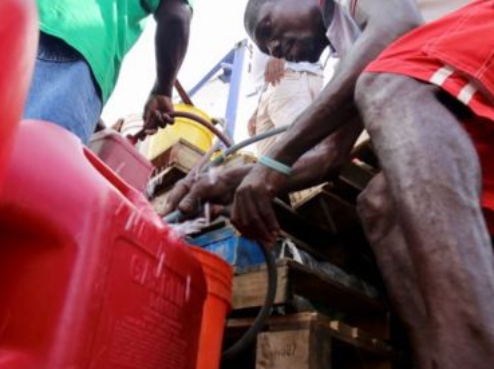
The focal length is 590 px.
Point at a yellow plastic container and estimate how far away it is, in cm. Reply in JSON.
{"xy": [182, 133], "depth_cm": 206.5}
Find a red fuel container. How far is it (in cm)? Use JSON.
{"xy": [63, 345], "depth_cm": 61.4}
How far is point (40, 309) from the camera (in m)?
0.617
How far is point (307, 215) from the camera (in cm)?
136.5
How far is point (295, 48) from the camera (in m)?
1.369
